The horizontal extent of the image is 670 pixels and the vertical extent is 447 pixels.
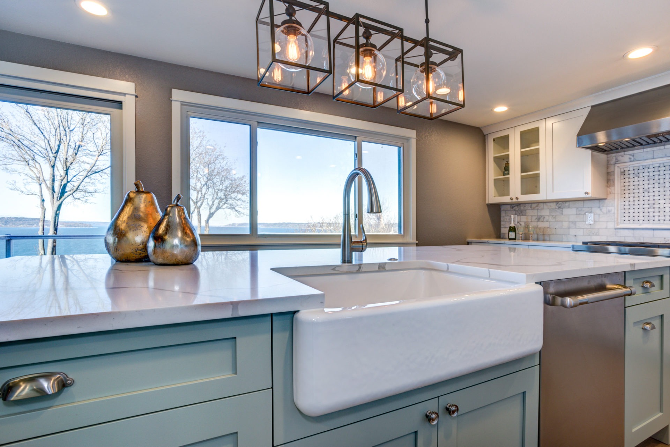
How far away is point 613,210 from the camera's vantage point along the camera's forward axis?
317 cm

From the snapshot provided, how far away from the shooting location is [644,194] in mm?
2963

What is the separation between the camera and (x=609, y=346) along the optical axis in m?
1.16

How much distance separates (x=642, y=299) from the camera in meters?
1.28

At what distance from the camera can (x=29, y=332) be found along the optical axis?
453 millimetres

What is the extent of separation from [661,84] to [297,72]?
314 cm

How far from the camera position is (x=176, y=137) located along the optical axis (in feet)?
8.46

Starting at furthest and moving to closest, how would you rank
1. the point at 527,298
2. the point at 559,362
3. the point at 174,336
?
the point at 559,362 > the point at 527,298 > the point at 174,336

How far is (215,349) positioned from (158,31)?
2.37 meters

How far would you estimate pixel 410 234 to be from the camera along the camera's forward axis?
3629 millimetres

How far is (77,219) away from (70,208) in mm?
87

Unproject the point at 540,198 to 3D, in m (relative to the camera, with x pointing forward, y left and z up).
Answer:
(3.54, -2.21, 0.27)

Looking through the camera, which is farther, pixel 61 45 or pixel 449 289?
pixel 61 45

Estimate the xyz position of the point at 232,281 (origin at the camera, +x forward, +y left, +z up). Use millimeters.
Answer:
(750, 233, -133)

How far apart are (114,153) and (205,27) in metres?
1.15

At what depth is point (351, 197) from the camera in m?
3.54

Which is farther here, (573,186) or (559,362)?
(573,186)

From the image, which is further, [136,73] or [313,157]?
[313,157]

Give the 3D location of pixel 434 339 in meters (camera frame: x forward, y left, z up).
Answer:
(0.67, -0.20, -0.23)

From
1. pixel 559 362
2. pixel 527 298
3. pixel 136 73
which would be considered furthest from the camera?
pixel 136 73

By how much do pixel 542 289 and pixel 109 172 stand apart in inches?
111

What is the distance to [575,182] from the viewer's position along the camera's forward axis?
10.5 ft

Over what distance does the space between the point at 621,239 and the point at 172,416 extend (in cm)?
392
